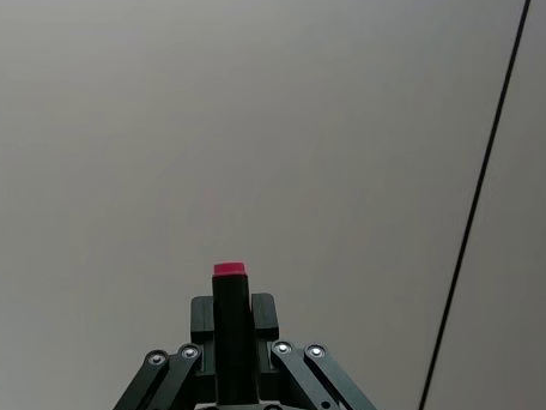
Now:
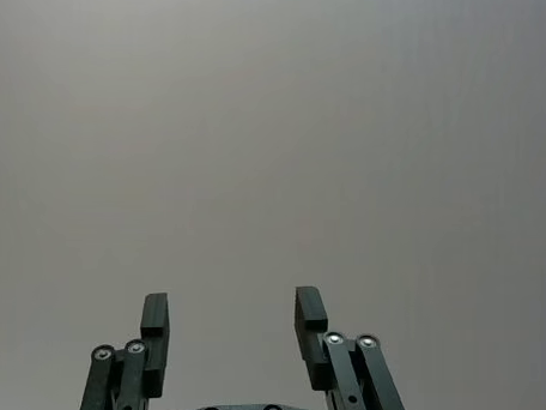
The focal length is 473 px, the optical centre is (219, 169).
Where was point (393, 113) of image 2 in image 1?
[228, 117]
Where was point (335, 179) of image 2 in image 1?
[171, 161]
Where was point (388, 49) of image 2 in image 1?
[238, 62]
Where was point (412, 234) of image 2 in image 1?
[219, 220]
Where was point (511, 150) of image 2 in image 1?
[304, 171]
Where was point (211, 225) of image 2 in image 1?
[56, 176]
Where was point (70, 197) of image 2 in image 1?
out of view
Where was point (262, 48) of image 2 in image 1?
[135, 26]
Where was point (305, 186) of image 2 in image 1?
[145, 161]
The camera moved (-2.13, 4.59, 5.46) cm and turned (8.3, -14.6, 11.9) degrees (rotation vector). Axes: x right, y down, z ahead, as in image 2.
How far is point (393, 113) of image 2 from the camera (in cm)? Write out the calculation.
Same point in image 1: (228, 117)
Lens distortion: small
Corrected for the turn = (228, 117) rotated by (-8.3, 14.6, -11.9) degrees = (347, 171)
Parallax in y = 171 - 113 = 58 px
Pixels from centre = 171 - 169 = 2 px
Depth = (focal length × move down - pixels from centre × move ahead) / parallax = (473 × 4.59 - 2 × 5.46) / 58 = (2171.07 - 10.92) / 58 = 2160.15 / 58 = 37.2 cm
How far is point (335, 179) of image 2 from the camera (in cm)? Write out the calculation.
Same point in image 1: (171, 161)
Lens distortion: small
Corrected for the turn = (171, 161) rotated by (-8.3, 14.6, -11.9) degrees = (298, 227)
Parallax in y = 227 - 179 = 48 px
Pixels from centre = 227 - 169 = 58 px
Depth = (focal length × move down - pixels from centre × move ahead) / parallax = (473 × 4.59 - 58 × 5.46) / 48 = (2171.07 - 316.68) / 48 = 1854.39 / 48 = 38.6 cm
